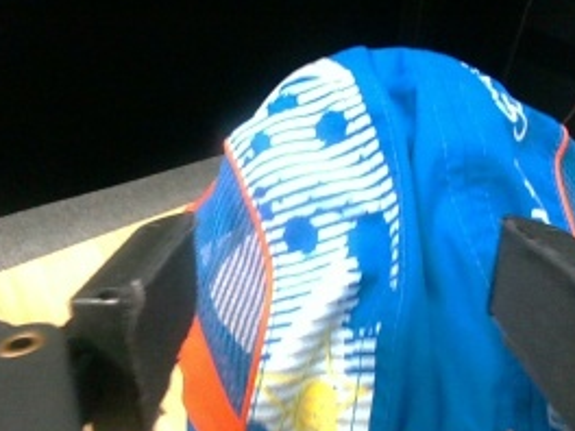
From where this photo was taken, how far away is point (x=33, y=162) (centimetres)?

That's 134.1 centimetres.

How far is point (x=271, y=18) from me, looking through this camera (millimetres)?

Its depth is about 1330 millimetres.

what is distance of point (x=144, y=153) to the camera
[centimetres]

147.3 centimetres from the camera.

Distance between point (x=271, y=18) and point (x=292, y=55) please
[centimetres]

The distance is about 13.4 centimetres.

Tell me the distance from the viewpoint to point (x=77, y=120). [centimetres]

Around 131.3 centimetres.

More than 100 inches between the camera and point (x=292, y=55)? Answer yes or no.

no

